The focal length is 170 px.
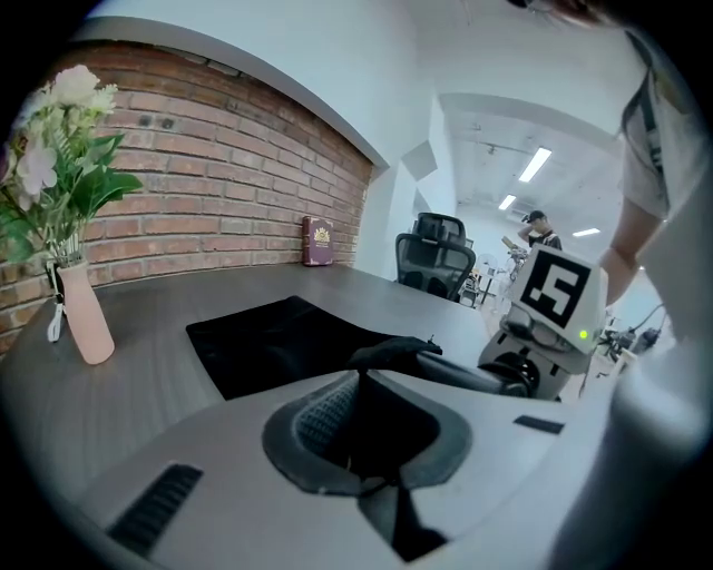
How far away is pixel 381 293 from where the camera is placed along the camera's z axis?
1.904ft

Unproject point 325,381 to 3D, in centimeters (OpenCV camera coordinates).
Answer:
(-2.0, 5.6, 9.0)

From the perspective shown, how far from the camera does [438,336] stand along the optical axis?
350mm

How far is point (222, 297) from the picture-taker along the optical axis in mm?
320

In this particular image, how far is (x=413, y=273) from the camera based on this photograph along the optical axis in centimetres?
111.6

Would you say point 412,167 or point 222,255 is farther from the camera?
point 412,167

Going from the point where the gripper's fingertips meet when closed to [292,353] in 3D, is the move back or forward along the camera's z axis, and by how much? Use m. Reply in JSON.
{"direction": "forward", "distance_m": 0.110}

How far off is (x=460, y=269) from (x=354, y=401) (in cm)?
98.9

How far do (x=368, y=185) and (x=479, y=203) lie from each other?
202.18 inches

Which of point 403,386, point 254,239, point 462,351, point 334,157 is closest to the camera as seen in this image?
point 403,386

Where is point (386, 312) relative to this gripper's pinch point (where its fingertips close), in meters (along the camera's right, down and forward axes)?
(0.061, 0.014, 0.322)

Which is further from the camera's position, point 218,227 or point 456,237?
point 456,237

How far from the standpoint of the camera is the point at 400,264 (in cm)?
115.9

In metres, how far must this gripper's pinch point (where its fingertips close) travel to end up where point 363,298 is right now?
0.38

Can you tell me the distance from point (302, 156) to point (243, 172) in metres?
0.28

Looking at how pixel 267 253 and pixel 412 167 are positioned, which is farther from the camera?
pixel 412 167

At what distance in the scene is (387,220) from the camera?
102.2cm

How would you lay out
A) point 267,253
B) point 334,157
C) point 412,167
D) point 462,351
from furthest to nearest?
1. point 412,167
2. point 334,157
3. point 267,253
4. point 462,351

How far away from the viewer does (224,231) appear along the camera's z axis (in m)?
0.46

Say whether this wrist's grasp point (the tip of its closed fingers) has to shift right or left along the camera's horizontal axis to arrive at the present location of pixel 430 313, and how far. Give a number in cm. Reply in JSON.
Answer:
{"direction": "right", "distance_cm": 20.7}

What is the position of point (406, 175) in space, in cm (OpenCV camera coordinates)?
(32.7, -78.8, 103.9)

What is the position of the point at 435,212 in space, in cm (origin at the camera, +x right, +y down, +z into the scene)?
(108.2, -107.3, 218.4)

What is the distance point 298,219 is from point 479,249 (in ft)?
17.89

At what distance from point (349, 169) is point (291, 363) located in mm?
1008

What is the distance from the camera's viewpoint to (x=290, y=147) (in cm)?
53.2

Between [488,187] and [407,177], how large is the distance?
417.7cm

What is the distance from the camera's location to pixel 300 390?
0.08 m
